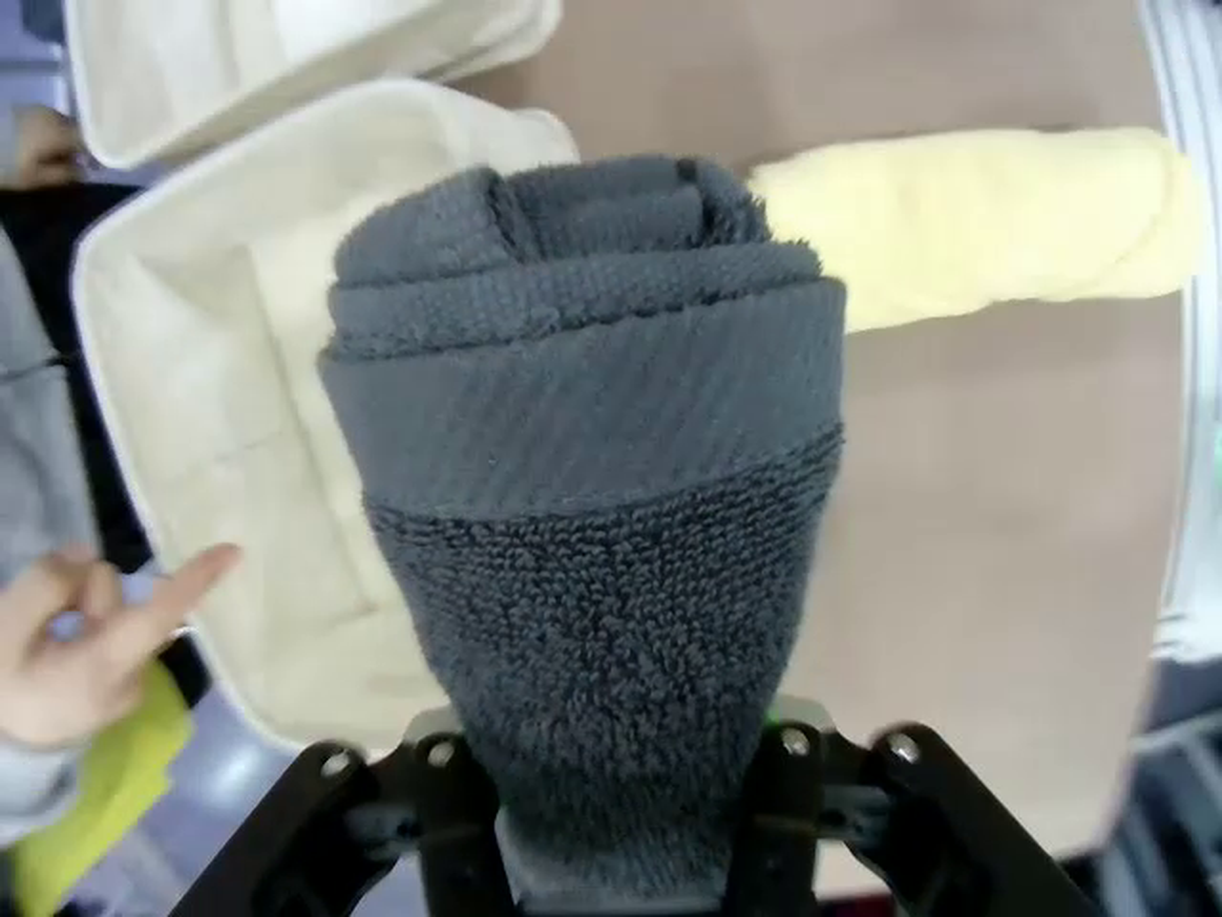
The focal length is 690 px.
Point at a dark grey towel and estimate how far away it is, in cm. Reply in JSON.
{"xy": [594, 518], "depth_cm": 7.5}
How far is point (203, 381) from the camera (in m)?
0.321
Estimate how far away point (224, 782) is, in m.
1.802
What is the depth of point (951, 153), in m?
0.234
